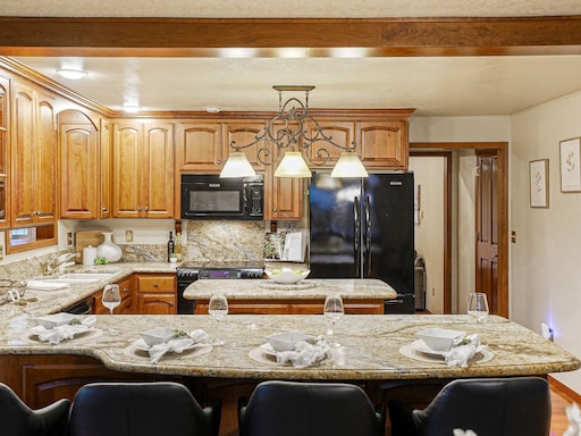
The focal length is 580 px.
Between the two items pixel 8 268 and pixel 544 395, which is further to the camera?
pixel 8 268

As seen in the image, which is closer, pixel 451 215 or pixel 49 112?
pixel 49 112

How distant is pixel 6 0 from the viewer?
7.76 feet

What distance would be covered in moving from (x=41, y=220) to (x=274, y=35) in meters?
2.52

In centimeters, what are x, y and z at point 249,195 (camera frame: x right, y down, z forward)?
(-39, -21, 554)

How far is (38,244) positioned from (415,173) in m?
5.24

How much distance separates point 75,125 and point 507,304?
4.44 metres

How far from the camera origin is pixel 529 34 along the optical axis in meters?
2.52

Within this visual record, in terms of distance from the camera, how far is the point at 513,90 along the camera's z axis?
450cm

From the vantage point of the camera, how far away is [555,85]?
4.30m

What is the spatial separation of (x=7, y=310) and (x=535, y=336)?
273cm

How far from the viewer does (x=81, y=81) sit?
4.13 meters

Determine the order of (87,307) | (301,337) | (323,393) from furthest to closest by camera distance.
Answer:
(87,307) → (301,337) → (323,393)

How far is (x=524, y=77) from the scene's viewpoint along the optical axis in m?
4.02

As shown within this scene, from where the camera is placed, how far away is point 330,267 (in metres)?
5.14

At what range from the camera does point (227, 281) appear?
4.22m

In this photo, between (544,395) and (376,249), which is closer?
(544,395)

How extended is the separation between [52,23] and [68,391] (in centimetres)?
159

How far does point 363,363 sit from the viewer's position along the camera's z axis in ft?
6.91

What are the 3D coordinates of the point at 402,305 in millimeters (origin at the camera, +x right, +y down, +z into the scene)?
(976, 768, 5085)

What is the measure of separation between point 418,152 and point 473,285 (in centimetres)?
172

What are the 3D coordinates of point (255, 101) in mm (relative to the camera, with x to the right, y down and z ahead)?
(-289, -972, 4906)

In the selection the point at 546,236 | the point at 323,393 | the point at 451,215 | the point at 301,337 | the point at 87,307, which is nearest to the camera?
the point at 323,393
